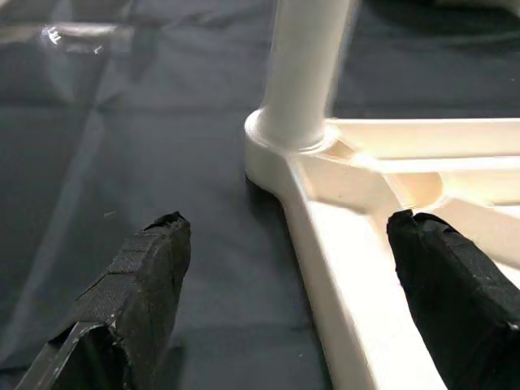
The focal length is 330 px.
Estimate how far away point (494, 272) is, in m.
0.07
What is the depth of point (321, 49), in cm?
17.2
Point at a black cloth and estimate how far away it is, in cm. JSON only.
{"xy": [122, 121], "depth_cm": 25.8}
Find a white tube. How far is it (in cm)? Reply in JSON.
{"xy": [309, 28], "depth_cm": 16.4}
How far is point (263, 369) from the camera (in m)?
0.14
